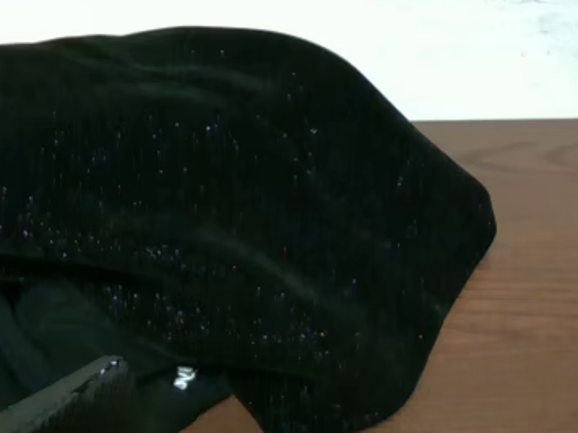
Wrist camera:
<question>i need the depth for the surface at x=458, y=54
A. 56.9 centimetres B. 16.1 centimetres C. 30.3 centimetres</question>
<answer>A</answer>
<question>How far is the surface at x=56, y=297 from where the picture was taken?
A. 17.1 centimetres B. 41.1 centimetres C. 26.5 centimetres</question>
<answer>C</answer>
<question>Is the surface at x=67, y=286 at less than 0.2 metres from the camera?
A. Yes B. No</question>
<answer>B</answer>
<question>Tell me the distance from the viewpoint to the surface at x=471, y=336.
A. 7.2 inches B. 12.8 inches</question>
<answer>B</answer>
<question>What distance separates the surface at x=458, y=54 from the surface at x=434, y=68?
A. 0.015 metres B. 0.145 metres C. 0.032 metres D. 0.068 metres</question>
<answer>C</answer>
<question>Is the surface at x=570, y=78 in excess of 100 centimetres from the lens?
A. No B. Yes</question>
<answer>A</answer>
